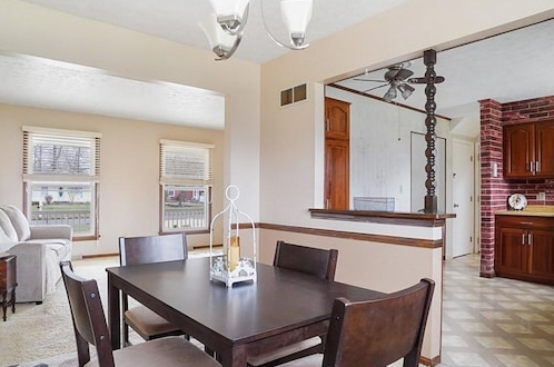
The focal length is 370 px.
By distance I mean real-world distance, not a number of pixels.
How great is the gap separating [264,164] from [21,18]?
2.37m

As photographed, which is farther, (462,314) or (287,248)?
(462,314)

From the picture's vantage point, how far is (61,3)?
2.68 m

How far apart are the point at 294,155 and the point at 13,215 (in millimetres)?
4015

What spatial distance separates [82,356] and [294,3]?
71.1 inches

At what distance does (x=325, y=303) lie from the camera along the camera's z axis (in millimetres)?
1427

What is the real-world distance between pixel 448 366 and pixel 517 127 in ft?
13.2

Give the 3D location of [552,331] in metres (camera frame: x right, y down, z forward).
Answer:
(2.26, 1.22, 3.11)

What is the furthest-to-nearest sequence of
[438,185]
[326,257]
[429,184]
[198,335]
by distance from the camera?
[438,185]
[429,184]
[326,257]
[198,335]

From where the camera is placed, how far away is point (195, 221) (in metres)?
7.47

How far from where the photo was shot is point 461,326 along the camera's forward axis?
10.6 ft

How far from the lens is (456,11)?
2404 millimetres

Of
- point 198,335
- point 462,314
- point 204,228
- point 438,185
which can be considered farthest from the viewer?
point 204,228

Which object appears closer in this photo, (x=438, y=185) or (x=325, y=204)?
(x=325, y=204)

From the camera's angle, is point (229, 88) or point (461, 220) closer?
point (229, 88)

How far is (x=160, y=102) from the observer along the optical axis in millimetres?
5486

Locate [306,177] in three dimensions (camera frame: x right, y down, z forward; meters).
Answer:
(0.27, -0.06, 3.48)

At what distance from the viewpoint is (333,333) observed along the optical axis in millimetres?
974

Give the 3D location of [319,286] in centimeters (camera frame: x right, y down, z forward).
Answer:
(19, 47, 168)

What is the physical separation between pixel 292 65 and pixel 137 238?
222cm

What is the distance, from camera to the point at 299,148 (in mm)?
3538

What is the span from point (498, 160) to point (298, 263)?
4.50 metres

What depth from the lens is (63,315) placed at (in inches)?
134
